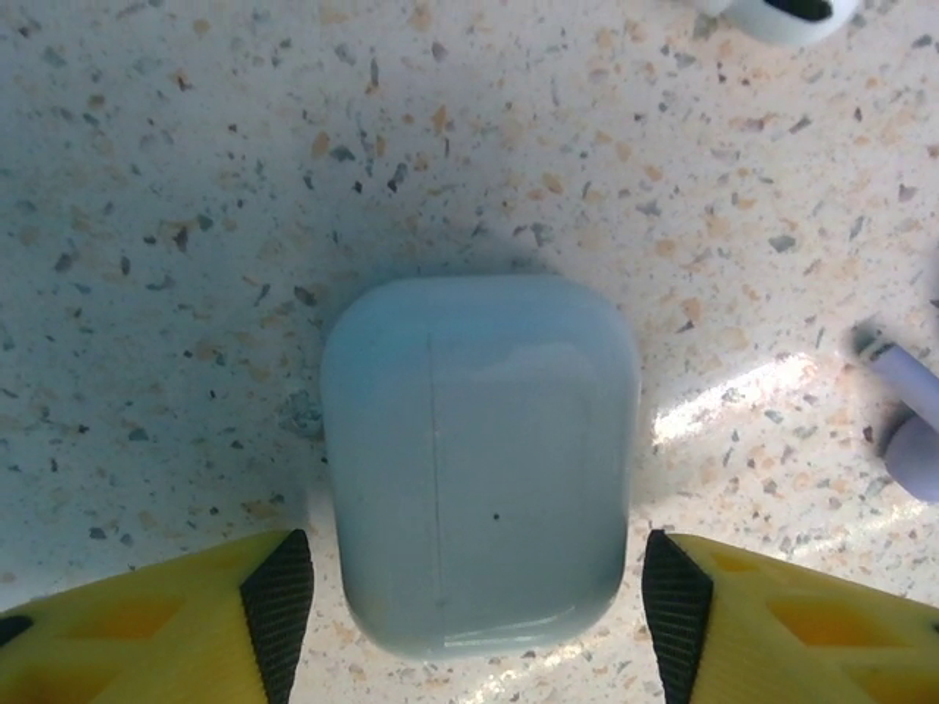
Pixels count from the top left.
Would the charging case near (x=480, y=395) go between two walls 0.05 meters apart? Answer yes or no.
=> yes
